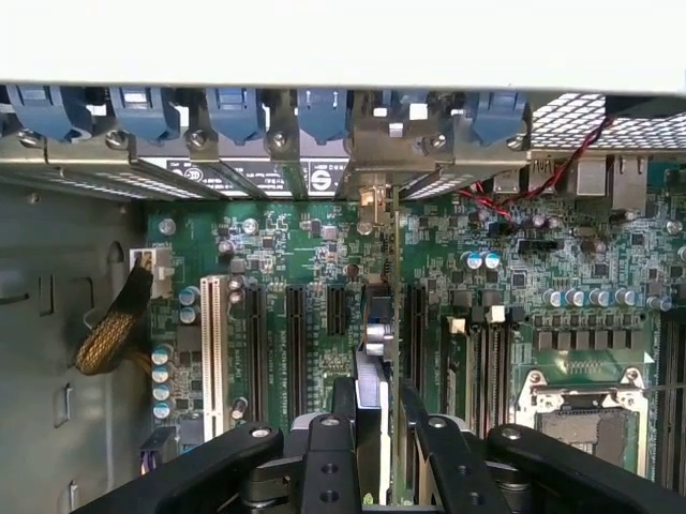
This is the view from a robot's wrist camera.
Checking: how far is the spot at (423, 314) from my camera right now in inches? Roughly is fine. Number only.
9

Can you estimate how far the spot at (492, 189) is from the spot at (423, 314) in inches? Roughly is fine. Number only.
3

From where the camera stands, is the spot at (329, 455) or the spot at (245, 247) closer?
spot at (329, 455)

how far away is the spot at (429, 466) from the camera in this shot
Answer in inches. Roughly is fine. Number only.
3

What's the distance from my viewpoint to the spot at (492, 189) in inches? Roughly is fine. Number only.
8

What's the camera depth reading for the spot at (293, 96) in inches? Roughly is fine. Number only.
4

What is the depth value of the spot at (223, 471) in inches? Roughly is fine. Number only.
3

how far the spot at (245, 247) from the spot at (293, 96)
Answer in inches. Roughly is fine. Number only.
5

